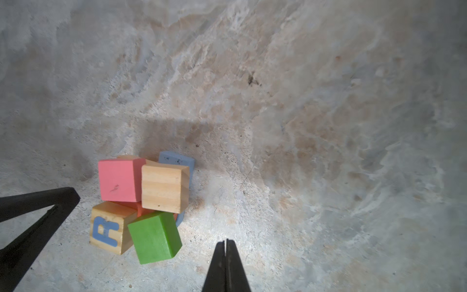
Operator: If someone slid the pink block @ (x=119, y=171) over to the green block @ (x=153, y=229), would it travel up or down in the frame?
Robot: Down.
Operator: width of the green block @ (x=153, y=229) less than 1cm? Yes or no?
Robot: No.
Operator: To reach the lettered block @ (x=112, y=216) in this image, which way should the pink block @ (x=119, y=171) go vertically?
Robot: Down.
